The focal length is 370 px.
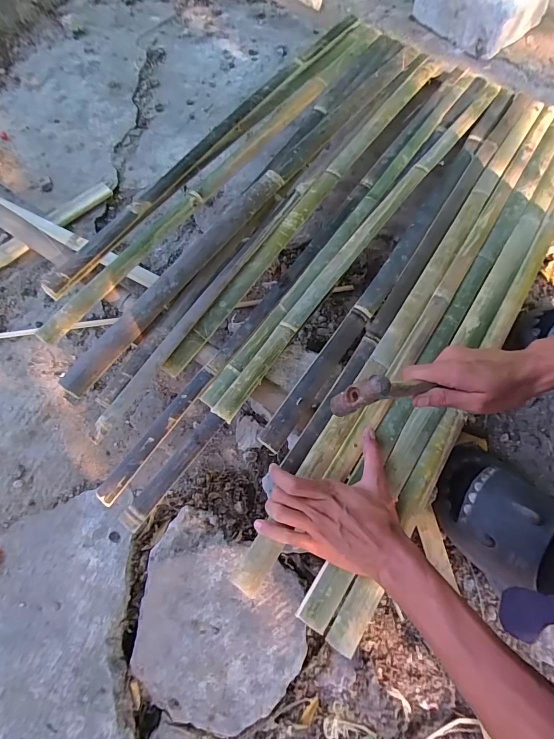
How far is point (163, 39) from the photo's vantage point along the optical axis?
0.93 meters

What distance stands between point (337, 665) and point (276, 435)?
0.28 metres

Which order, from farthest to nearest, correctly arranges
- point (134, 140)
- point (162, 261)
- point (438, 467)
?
1. point (134, 140)
2. point (162, 261)
3. point (438, 467)

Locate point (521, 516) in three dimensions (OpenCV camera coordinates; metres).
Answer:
(0.287, 0.173, 0.436)

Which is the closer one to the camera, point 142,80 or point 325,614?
point 325,614

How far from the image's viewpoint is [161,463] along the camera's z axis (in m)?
0.53

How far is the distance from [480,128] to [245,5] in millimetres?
731

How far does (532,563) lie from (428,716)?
217 millimetres

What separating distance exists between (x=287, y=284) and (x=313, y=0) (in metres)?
0.87

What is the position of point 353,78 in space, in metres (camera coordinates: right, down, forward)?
(0.160, -0.606, 0.774)

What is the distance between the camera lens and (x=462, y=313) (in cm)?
55.5

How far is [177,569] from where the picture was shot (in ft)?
1.50

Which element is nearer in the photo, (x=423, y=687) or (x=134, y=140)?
(x=423, y=687)

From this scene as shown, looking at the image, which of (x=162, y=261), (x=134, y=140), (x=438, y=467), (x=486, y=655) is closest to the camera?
(x=486, y=655)

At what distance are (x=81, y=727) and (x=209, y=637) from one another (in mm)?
153

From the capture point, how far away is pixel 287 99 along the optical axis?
2.402 feet

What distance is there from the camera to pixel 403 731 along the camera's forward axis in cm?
41.9

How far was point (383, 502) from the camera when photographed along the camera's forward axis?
42.8 cm

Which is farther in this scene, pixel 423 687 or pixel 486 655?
pixel 423 687

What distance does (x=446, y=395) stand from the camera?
1.307ft

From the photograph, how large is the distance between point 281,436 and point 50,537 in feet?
1.13

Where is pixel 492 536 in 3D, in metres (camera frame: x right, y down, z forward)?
(0.261, 0.202, 0.450)

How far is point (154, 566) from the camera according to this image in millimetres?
464
